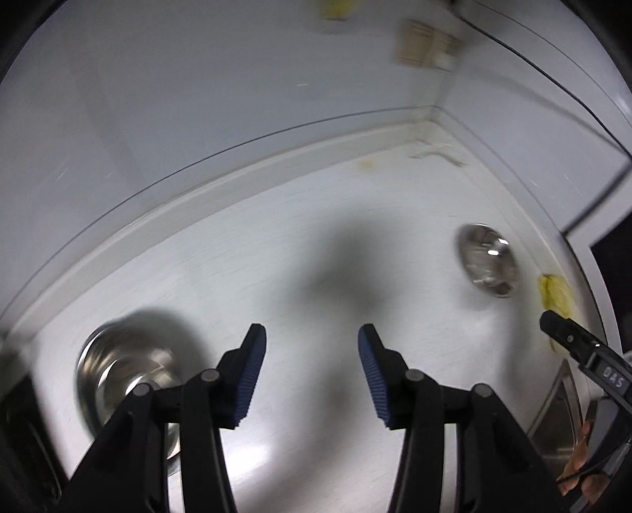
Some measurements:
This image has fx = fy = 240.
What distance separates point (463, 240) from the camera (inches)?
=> Roughly 13.1 in.
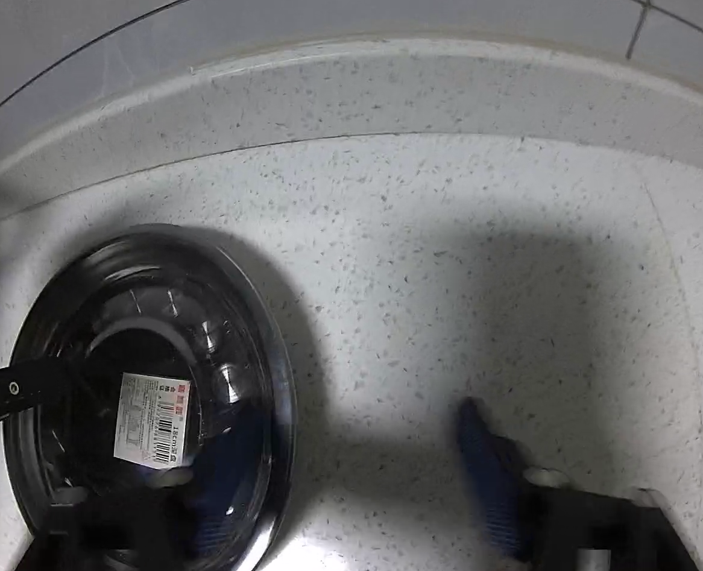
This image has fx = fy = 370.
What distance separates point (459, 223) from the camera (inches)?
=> Roughly 6.0 in.
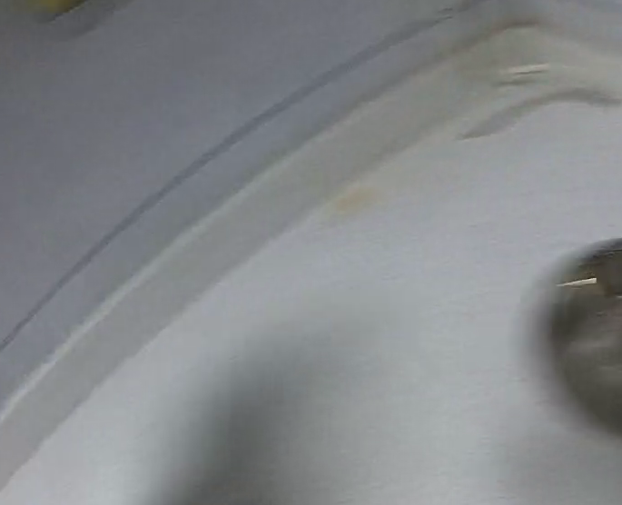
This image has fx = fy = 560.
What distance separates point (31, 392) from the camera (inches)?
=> Roughly 15.5 in.
